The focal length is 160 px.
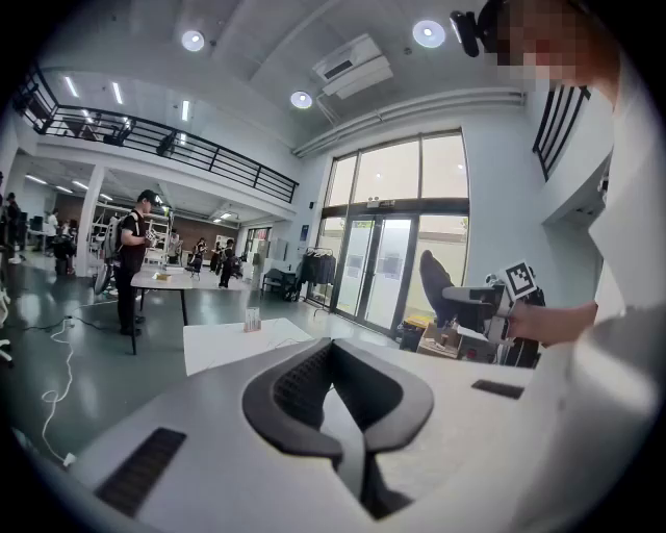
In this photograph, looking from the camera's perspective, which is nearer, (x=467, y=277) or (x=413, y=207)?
(x=467, y=277)

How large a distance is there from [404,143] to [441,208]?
6.594ft

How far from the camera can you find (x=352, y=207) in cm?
380.5

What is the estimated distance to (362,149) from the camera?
3778 mm

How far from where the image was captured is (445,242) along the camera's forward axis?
2.416 meters

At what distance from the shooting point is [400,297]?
275.2 centimetres

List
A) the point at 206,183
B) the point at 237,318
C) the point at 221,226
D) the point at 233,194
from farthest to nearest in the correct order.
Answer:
the point at 221,226, the point at 233,194, the point at 206,183, the point at 237,318

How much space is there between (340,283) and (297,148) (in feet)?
15.225

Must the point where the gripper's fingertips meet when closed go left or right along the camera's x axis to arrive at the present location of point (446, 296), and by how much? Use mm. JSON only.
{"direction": "right", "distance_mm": 229}

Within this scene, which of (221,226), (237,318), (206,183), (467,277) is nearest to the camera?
(467,277)

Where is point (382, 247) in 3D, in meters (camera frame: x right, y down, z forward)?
(1.093, -0.302, 3.190)

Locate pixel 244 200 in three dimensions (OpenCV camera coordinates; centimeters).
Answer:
(-229.7, -162.7, 369.5)

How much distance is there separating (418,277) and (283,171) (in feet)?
16.223

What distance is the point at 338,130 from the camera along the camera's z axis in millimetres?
3447

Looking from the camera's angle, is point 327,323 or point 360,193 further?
point 360,193

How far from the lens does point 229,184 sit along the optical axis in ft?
10.693

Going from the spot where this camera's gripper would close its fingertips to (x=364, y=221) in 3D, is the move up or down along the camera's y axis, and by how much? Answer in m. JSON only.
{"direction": "up", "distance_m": 1.001}

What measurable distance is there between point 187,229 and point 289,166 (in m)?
4.696

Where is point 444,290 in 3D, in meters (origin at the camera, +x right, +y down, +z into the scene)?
(0.235, 0.061, 0.277)

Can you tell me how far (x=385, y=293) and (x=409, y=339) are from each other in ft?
3.489

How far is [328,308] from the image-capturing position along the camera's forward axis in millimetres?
3849

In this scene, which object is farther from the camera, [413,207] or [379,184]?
[379,184]

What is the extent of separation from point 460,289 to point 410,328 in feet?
7.736

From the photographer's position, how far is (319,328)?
2823 millimetres

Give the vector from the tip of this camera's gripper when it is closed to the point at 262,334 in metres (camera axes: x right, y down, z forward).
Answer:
(-0.407, 0.379, 0.720)

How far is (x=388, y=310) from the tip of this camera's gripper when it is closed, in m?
3.163

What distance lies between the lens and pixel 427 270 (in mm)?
305
